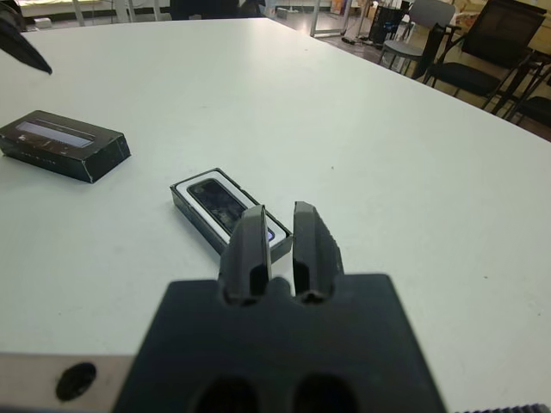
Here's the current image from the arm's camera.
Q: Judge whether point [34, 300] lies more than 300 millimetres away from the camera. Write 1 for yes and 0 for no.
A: 0
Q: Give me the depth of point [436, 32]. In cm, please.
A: about 185.3 centimetres
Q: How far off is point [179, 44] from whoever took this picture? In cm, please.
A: about 54.8 centimetres
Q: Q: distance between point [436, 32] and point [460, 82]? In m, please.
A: about 0.422 metres
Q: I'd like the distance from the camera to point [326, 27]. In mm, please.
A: about 3479 millimetres
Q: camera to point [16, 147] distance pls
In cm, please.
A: about 24.0 centimetres
